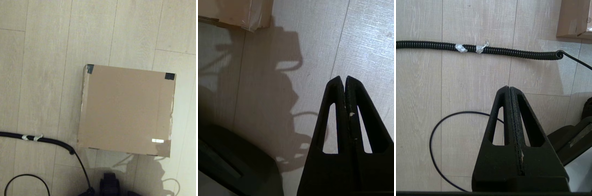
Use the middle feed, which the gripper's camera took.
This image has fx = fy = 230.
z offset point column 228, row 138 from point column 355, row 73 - 3 inches.
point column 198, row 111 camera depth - 23 inches.
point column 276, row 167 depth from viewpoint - 23 inches.
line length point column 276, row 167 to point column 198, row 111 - 9 inches.
